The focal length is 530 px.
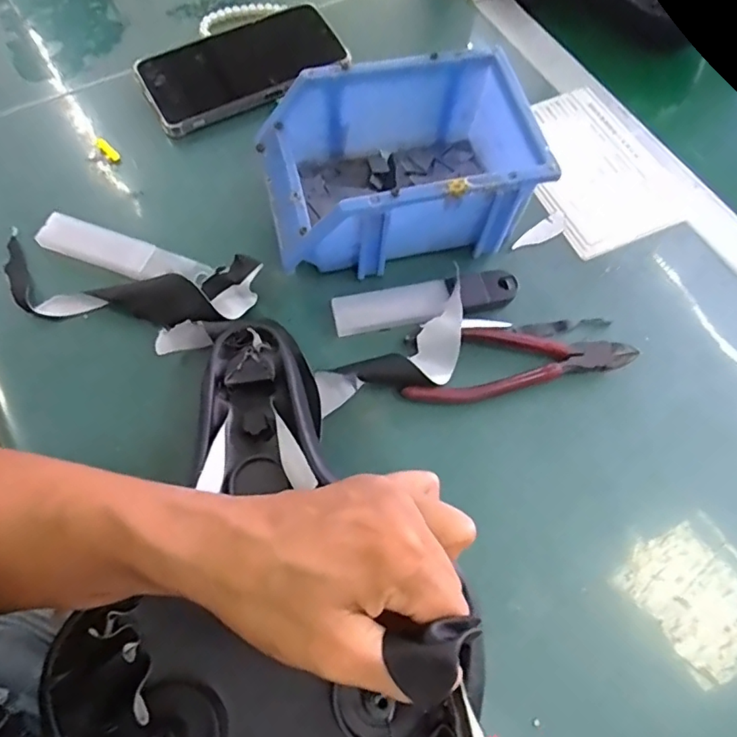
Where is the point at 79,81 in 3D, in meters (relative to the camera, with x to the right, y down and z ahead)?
(-0.245, -0.244, 0.453)

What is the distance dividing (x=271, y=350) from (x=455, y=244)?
0.162 meters

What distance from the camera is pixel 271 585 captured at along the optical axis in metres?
0.181

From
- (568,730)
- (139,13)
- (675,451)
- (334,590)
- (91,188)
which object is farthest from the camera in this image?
(139,13)

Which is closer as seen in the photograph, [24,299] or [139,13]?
[24,299]

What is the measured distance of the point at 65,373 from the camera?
0.357m

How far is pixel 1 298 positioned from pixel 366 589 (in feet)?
1.064

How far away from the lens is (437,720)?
23.0 centimetres

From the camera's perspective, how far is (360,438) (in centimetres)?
33.6

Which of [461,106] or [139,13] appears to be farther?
[139,13]

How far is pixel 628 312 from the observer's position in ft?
1.246

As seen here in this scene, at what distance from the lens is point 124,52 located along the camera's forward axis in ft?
1.533

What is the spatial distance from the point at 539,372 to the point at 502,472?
0.070 metres

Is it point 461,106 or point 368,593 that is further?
point 461,106

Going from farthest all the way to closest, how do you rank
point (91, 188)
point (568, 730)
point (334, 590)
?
point (91, 188) > point (568, 730) > point (334, 590)

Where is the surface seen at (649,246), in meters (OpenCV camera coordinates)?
(0.212, -0.092, 0.402)

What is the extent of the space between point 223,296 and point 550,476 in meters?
0.247

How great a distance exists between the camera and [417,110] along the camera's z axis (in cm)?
40.0

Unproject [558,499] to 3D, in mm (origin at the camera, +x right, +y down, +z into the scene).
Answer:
(120, 83, 337)

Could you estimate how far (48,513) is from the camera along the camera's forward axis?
0.674 ft

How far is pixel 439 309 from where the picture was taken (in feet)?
1.192

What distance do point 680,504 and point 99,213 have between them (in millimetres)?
449

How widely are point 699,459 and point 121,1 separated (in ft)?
2.027
